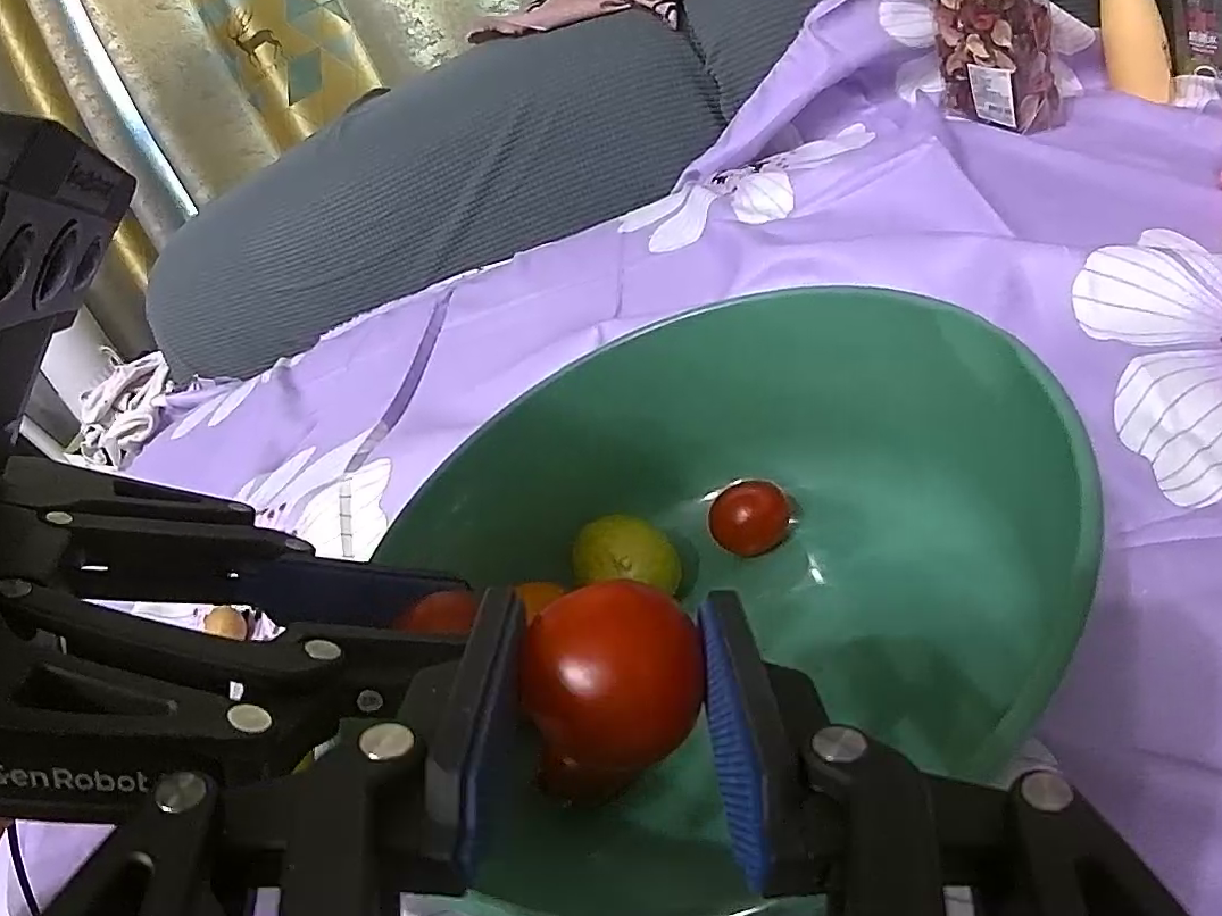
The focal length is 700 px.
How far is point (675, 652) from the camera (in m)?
0.104
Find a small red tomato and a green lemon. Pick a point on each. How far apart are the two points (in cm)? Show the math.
Small red tomato: at (749, 518), depth ≈ 23.6 cm
Green lemon: at (626, 552), depth ≈ 23.4 cm
Difference across the image ≈ 4.3 cm
Depth difference = 23.6 - 23.4 = 0.2 cm
Straight-line distance = sqrt(difference across the image^2 + depth difference^2) = sqrt(4.3^2 + 0.2^2) = 4.3 cm
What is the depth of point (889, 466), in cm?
22.2
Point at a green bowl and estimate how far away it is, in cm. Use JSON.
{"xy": [1011, 396], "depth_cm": 15.8}
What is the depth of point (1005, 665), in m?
0.159
